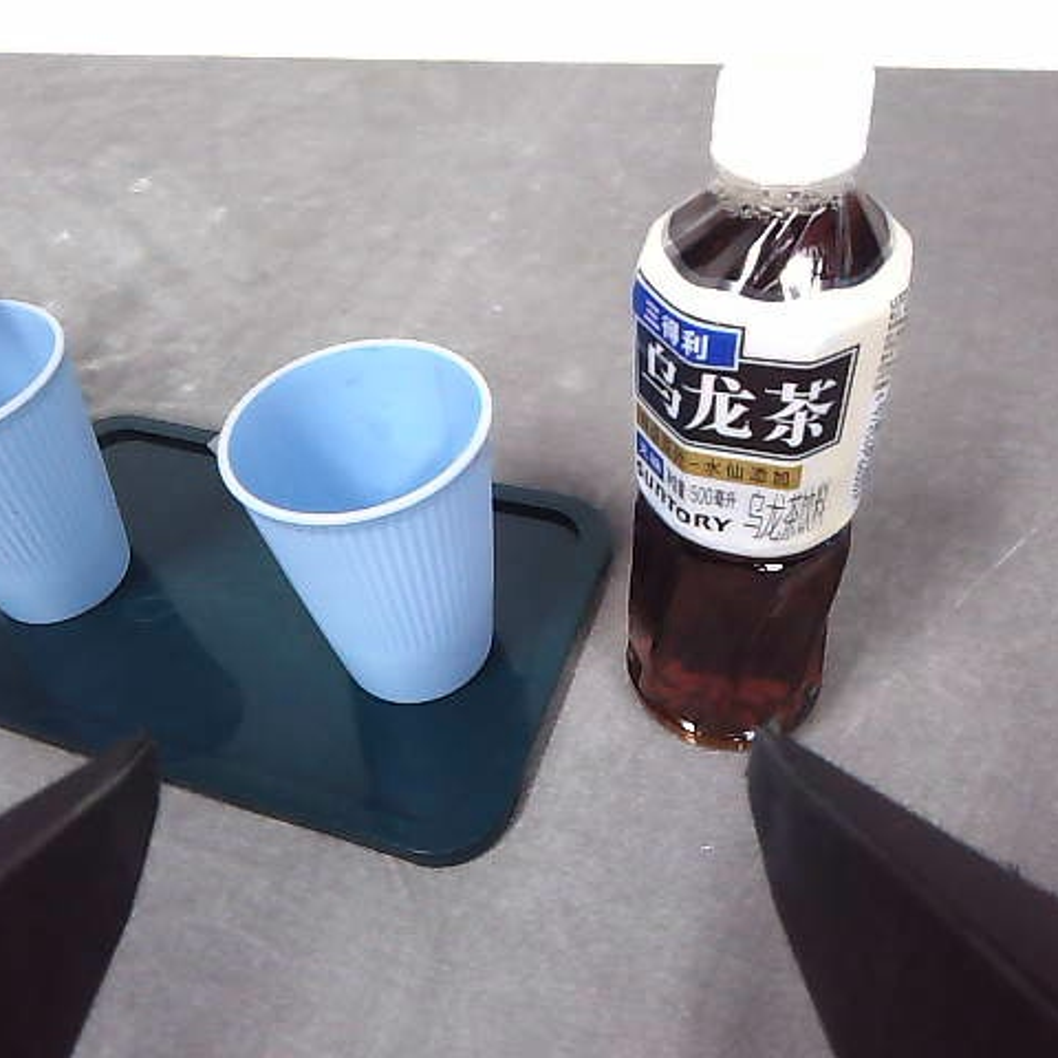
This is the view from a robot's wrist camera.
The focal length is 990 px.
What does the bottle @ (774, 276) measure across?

Looks like 56 millimeters.

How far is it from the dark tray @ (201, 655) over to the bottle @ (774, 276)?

roughly 253 millimeters

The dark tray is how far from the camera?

The dark tray sits about 373 millimeters away.

